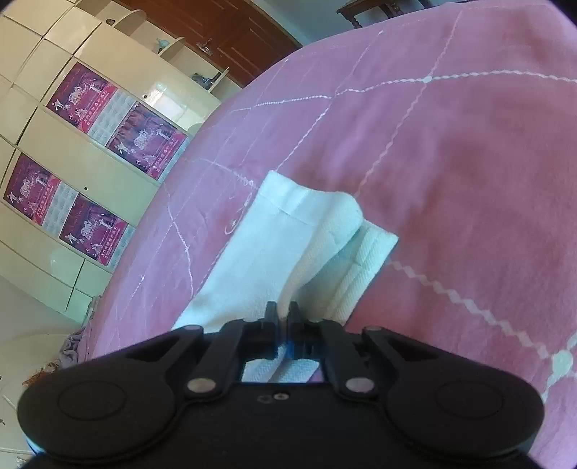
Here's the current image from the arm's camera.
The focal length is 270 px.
[request] Which lies at a shorter distance from the camera: the spot at <163, 310> or the spot at <214, 185>? Format: JSON
[reply] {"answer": "spot at <163, 310>"}
[request] Which lies at a shorter distance from the camera: the spot at <331, 63> or the spot at <93, 174>? Format: JSON
[reply] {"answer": "spot at <331, 63>"}
[request] Which lies at a shorter distance from the camera: the spot at <420, 106> or the spot at <160, 100>? Format: JSON
[reply] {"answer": "spot at <420, 106>"}
